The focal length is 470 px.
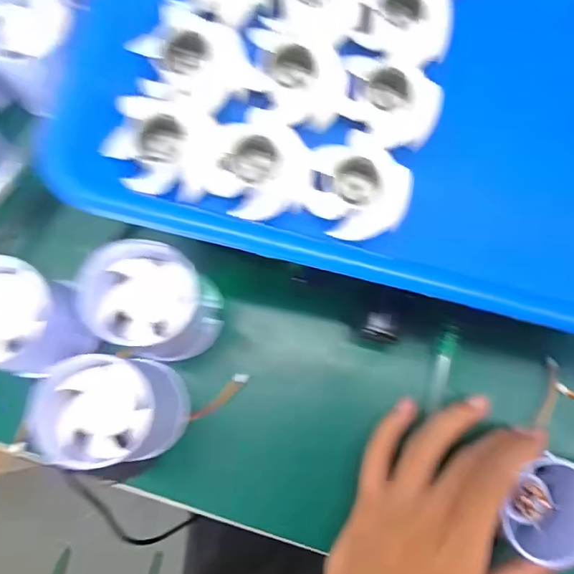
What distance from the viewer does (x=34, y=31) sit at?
294 millimetres

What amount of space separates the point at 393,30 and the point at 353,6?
0.070ft

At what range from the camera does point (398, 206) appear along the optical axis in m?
0.212

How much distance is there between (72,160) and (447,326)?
0.193 m

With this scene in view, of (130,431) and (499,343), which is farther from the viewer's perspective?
(499,343)

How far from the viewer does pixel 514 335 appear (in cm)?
26.5

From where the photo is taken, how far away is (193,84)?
0.227 metres

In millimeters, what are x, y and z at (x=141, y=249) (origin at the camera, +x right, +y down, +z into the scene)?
(-69, -16, 250)

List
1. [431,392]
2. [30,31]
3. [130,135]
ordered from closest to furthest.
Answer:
[130,135], [431,392], [30,31]

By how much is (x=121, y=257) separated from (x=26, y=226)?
86 mm

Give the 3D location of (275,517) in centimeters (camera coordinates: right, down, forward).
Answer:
(-0.6, 15.4, 29.6)

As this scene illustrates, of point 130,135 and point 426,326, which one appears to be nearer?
point 130,135

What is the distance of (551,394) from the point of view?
0.252 meters

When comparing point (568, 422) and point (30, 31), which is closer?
point (568, 422)

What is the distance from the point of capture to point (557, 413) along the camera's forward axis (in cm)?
25.3

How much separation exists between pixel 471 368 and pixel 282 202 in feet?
0.497

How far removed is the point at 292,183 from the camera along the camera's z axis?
0.699 feet

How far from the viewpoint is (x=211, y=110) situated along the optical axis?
0.741 ft

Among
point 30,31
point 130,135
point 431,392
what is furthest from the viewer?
point 30,31

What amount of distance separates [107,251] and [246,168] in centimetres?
8.1

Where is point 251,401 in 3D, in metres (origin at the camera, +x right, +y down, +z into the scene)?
(-0.021, 0.077, 0.305)

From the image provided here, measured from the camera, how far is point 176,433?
264mm

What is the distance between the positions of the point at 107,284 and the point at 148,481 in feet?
0.408
